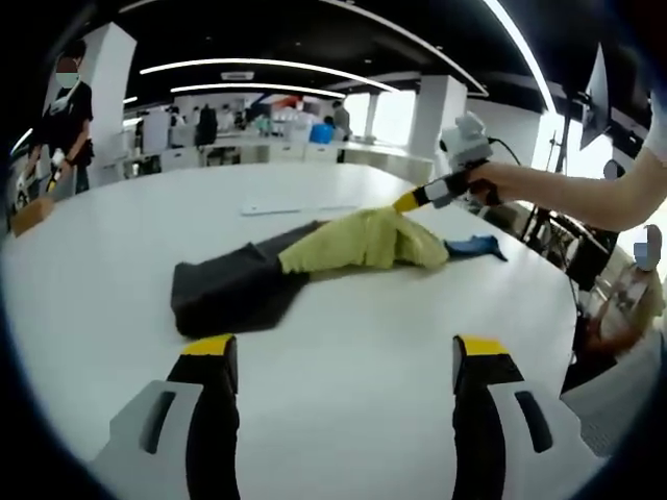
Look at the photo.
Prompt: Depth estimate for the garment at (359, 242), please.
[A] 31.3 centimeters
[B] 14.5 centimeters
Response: A

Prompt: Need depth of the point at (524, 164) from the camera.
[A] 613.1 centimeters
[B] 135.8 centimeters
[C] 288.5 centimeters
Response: C

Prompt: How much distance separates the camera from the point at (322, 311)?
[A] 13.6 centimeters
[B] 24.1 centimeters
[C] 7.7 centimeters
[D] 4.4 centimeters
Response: B

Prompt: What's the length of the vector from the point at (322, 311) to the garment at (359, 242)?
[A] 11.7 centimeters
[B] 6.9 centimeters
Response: A

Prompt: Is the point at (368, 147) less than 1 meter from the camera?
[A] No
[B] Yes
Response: A

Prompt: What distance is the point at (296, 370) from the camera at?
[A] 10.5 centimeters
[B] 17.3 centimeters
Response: B

